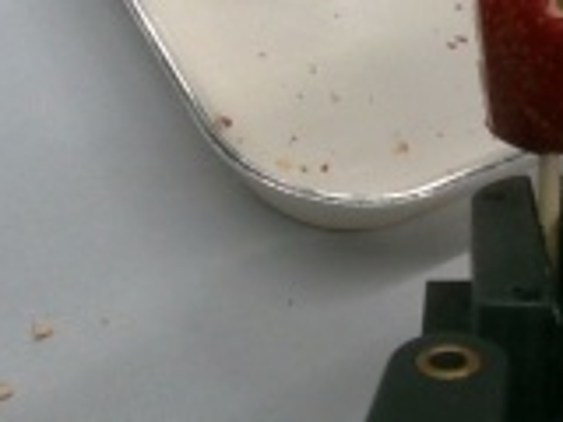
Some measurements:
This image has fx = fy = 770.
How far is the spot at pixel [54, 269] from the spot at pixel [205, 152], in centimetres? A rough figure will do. 4 centimetres.
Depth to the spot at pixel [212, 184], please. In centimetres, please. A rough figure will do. 15 centimetres.
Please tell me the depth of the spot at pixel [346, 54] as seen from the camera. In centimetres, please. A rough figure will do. 17 centimetres.
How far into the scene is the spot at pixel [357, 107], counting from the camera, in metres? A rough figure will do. 0.16 metres.
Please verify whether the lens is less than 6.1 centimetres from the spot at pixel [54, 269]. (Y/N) N.
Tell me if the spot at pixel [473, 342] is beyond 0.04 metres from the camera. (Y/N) Y.
